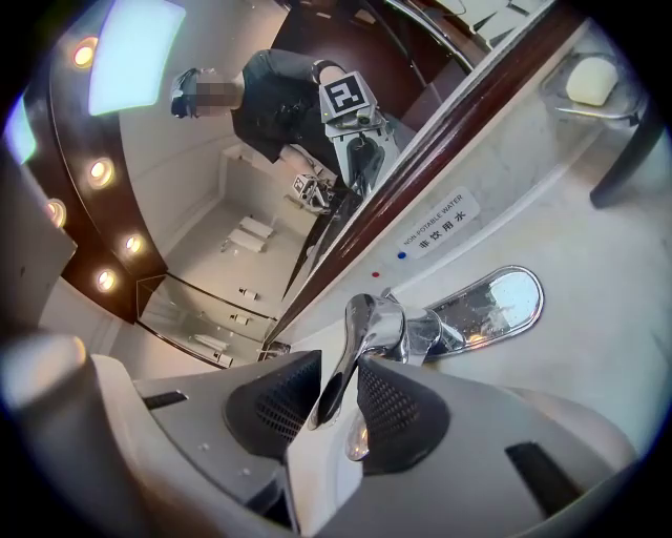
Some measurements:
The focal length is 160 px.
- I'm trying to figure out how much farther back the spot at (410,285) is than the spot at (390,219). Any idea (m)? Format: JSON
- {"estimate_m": 0.079}
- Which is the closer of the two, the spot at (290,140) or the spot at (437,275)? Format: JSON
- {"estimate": "spot at (437,275)"}
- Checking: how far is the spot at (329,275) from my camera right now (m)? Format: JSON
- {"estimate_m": 0.243}
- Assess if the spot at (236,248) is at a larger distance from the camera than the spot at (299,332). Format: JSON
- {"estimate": true}
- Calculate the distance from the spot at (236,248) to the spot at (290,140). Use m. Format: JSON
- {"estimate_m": 1.142}
